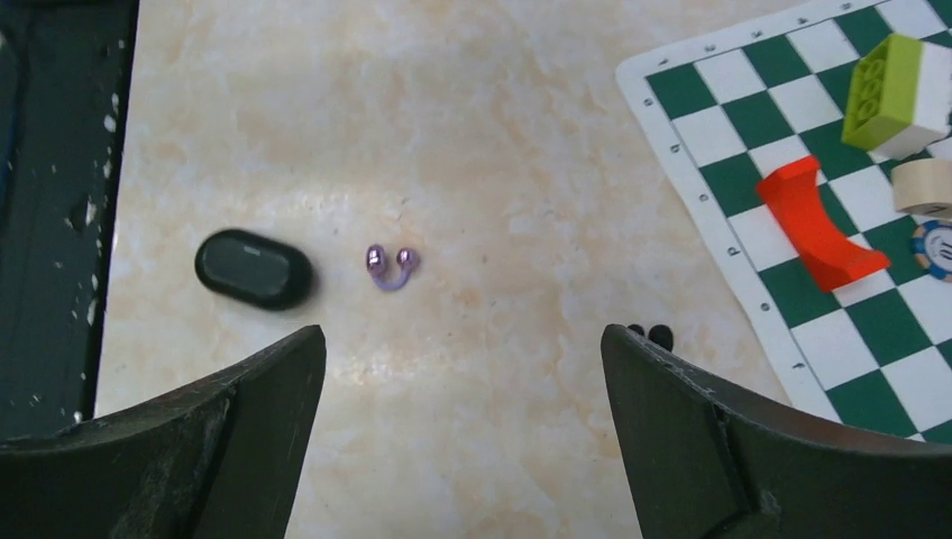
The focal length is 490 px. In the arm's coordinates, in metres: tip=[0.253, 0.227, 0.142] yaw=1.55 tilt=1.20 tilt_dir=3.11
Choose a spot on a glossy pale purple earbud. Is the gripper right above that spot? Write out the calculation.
Glossy pale purple earbud: at (408, 257)
Going straight down, the gripper lands at: (457, 384)
Gap right in the picture: about -0.030 m
Gap up in the picture: about 0.070 m
Picture right, in the arm's axes = (cos(yaw), sin(yaw)) = (cos(1.55), sin(1.55)) = (0.021, 1.000)
Picture up, in the arm's axes = (-sin(yaw), cos(yaw)) = (-1.000, 0.021)
Move = gap right * picture right + gap up * picture up = -0.030 * (0.021, 1.000) + 0.070 * (-1.000, 0.021) = (-0.071, -0.029) m
Target = tip + move = (0.253, 0.227) + (-0.071, -0.029) = (0.182, 0.198) m
Distance to move = sqrt((-0.071)^2 + (-0.029)^2) = 0.077 m
Lined up (within 0.02 m)? 0.077 >= 0.02, so no
